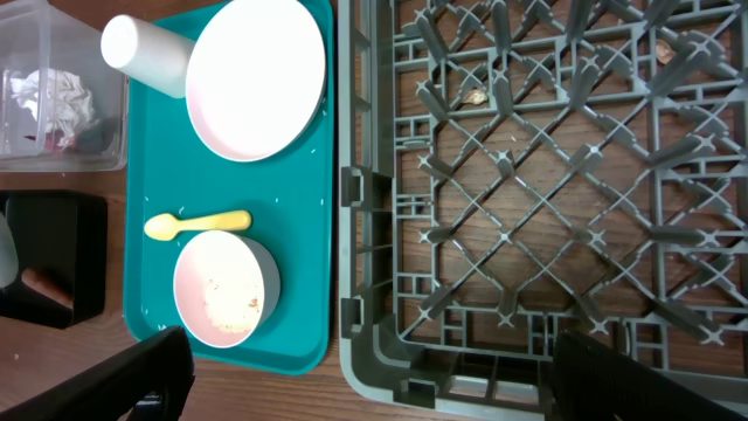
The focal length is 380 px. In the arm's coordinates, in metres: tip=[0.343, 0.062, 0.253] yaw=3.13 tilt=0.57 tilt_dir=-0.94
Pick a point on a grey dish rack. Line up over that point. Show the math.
Grey dish rack: at (448, 373)
Where the gripper would land: (476, 255)
Offset right in the image ≈ -0.015 m
Offset up in the image ≈ -0.085 m
Image right, in the arm's axes = (cos(yaw), sin(yaw)) = (cos(3.13), sin(3.13)) = (-1.000, 0.012)
Image up, in the arm's axes = (-sin(yaw), cos(yaw)) = (-0.012, -1.000)
Move = offset right × image right + offset up × image up = -0.015 × (-1.000, 0.012) + (-0.085) × (-0.012, -1.000) = (0.016, 0.085) m
Goal = tip + move = (0.343, 0.062) + (0.016, 0.085) = (0.359, 0.147) m
Length of the move = √(0.016² + 0.085²) = 0.086 m
Lined up before the move (within 0.02 m)? 0.086 ≥ 0.02, so no
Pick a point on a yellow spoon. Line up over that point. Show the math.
Yellow spoon: at (165, 226)
Where the gripper would land: (476, 255)
Offset right in the image ≈ -0.364 m
Offset up in the image ≈ 0.020 m
Image right, in the arm's axes = (cos(yaw), sin(yaw)) = (cos(3.13), sin(3.13)) = (-1.000, 0.012)
Image up, in the arm's axes = (-sin(yaw), cos(yaw)) = (-0.012, -1.000)
Move = offset right × image right + offset up × image up = -0.364 × (-1.000, 0.012) + 0.020 × (-0.012, -1.000) = (0.364, -0.024) m
Goal = tip + move = (0.343, 0.062) + (0.364, -0.024) = (0.707, 0.038) m
Length of the move = √(0.364² + (-0.024)²) = 0.365 m
Lined up before the move (within 0.02 m)? 0.365 ≥ 0.02, so no
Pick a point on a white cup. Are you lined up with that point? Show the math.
White cup: at (146, 52)
Where the gripper would land: (476, 255)
Offset right in the image ≈ -0.331 m
Offset up in the image ≈ 0.207 m
Image right, in the arm's axes = (cos(yaw), sin(yaw)) = (cos(3.13), sin(3.13)) = (-1.000, 0.012)
Image up, in the arm's axes = (-sin(yaw), cos(yaw)) = (-0.012, -1.000)
Move = offset right × image right + offset up × image up = -0.331 × (-1.000, 0.012) + 0.207 × (-0.012, -1.000) = (0.329, -0.211) m
Goal = tip + move = (0.343, 0.062) + (0.329, -0.211) = (0.672, -0.149) m
Length of the move = √(0.329² + (-0.211)²) = 0.391 m
Lined up (within 0.02 m)? 0.391 ≥ 0.02, so no
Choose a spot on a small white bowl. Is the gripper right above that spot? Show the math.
Small white bowl: at (219, 255)
Where the gripper would land: (476, 255)
Offset right in the image ≈ -0.268 m
Offset up in the image ≈ -0.010 m
Image right, in the arm's axes = (cos(yaw), sin(yaw)) = (cos(3.13), sin(3.13)) = (-1.000, 0.012)
Image up, in the arm's axes = (-sin(yaw), cos(yaw)) = (-0.012, -1.000)
Move = offset right × image right + offset up × image up = -0.268 × (-1.000, 0.012) + (-0.010) × (-0.012, -1.000) = (0.268, 0.007) m
Goal = tip + move = (0.343, 0.062) + (0.268, 0.007) = (0.611, 0.069) m
Length of the move = √(0.268² + 0.007²) = 0.268 m
Lined up (within 0.02 m)? 0.268 ≥ 0.02, so no
